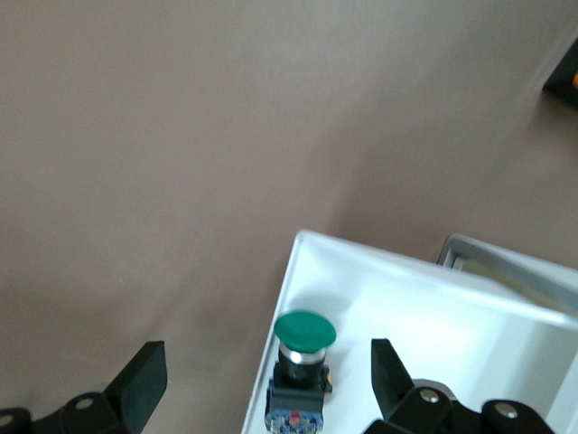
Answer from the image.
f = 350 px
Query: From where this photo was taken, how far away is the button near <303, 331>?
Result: 0.212 m, roughly.
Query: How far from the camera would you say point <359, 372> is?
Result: 0.248 m.
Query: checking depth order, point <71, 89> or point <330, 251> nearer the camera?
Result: Point <330, 251> is closer to the camera.
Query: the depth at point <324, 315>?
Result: 0.234 m, roughly.
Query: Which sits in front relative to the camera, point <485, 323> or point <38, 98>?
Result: Looks like point <485, 323>.
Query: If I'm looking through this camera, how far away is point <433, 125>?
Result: 0.289 m, roughly.
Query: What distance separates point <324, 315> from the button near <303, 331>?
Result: Approximately 0.027 m.
